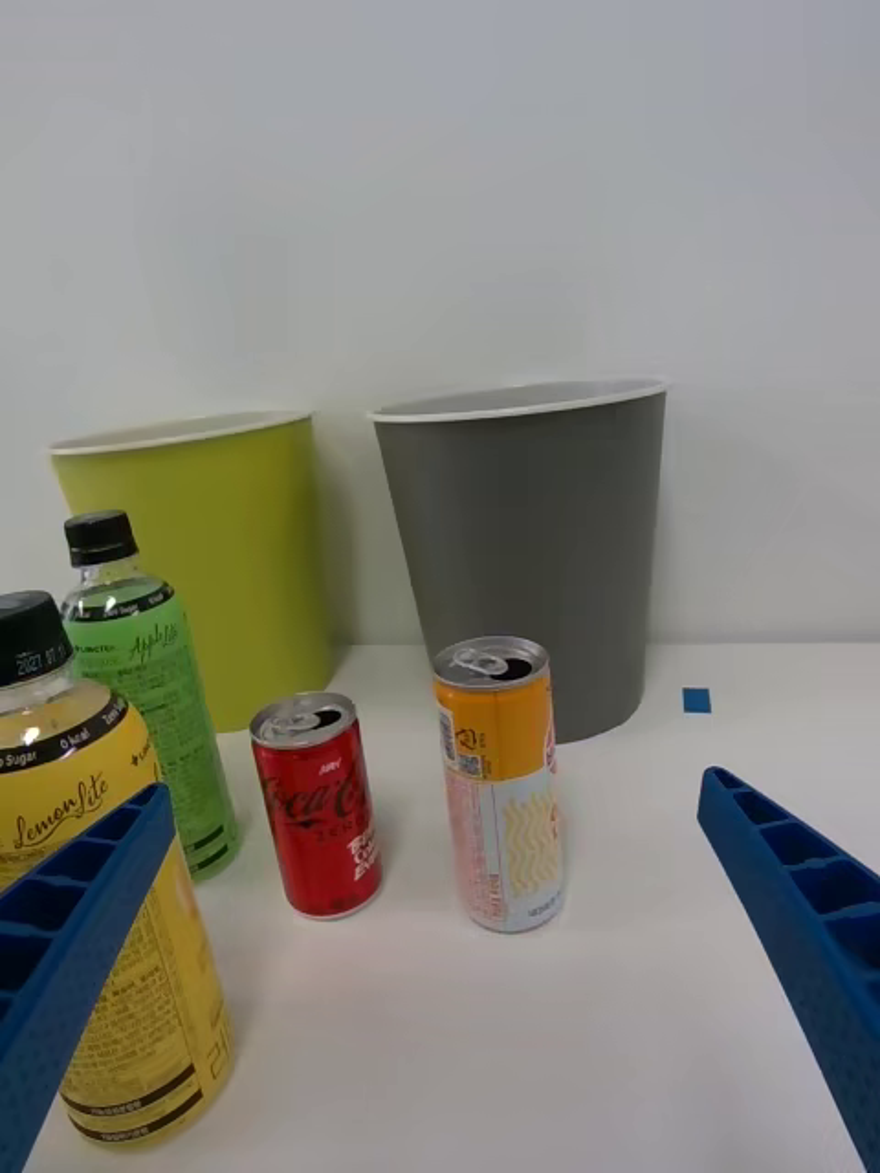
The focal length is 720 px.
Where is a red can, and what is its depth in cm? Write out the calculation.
Location: (310, 763)
Edges: (297, 694), (341, 916)
Span in pixels = √((341 - 297)² + (916 - 694)²) = 226 px
Actual span ≈ 11.2 cm
Distance = focal length × actual span / span in pixels = 720 × 11.2 / 226 = 35.7 cm
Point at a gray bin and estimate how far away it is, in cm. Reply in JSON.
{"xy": [550, 515], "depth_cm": 43.2}
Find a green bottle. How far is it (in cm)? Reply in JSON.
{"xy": [132, 633], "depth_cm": 35.1}
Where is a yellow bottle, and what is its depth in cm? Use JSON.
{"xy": [160, 1036], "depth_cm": 25.4}
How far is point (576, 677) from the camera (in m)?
0.48
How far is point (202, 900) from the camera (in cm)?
38.6
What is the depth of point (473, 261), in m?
0.56
